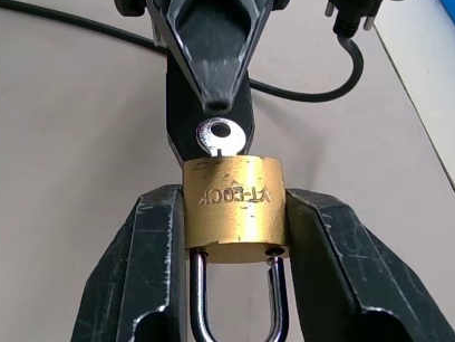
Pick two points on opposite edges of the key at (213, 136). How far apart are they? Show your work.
Physical span ≈ 1.3 cm
Endpoints: (196, 136), (245, 136)
Span in the image = 245 − 196 = 49 px
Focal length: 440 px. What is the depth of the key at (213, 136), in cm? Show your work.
Depth = focal length × physical span ÷ span in the image = 440 × 1.3 ÷ 49 = 11.7 cm
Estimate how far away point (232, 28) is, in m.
0.09
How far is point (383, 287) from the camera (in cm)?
6.6
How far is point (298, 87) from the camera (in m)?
0.30
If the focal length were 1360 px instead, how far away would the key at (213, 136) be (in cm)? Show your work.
Depth = focal length × physical span ÷ span in the image = 1360 × 1.3 ÷ 49 = 36.1 cm
